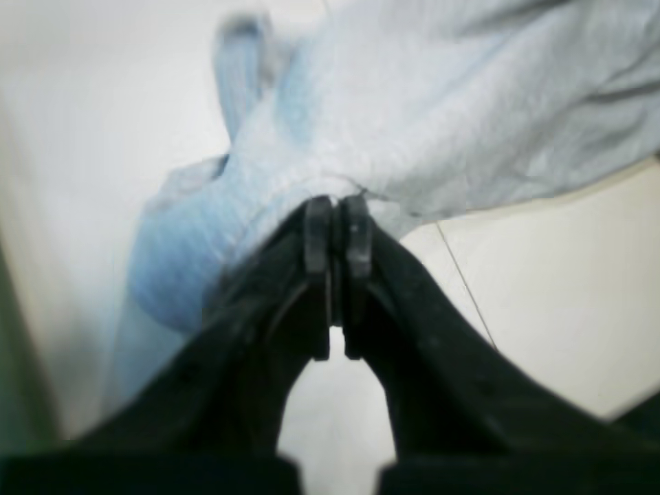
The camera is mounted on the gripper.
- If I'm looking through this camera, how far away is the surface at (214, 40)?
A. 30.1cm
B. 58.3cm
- A
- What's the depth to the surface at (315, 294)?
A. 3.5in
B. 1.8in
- A
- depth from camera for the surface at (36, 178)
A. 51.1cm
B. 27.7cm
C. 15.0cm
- B
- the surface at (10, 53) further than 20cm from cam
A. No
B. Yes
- B
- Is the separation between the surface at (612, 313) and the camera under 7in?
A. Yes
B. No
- B
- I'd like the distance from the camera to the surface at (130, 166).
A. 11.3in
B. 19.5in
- A
